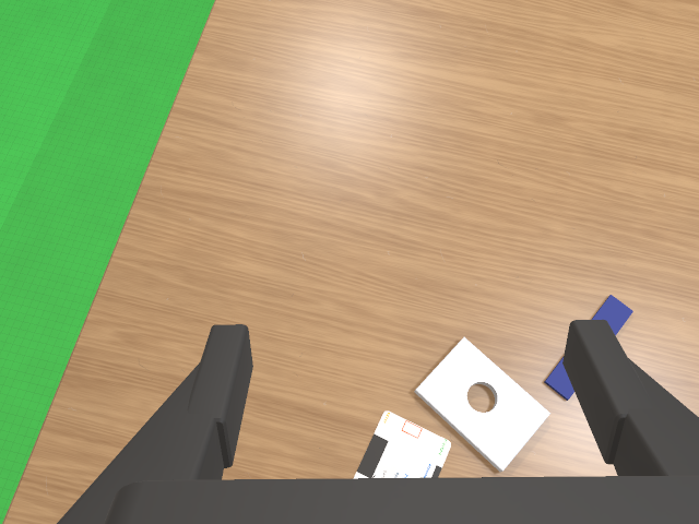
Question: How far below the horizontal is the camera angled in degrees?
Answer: 68 deg.

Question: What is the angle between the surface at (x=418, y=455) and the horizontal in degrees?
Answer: 0 deg.

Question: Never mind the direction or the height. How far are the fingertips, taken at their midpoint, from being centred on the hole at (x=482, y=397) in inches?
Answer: 4 in.

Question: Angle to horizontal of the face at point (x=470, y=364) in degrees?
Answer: 0 deg.

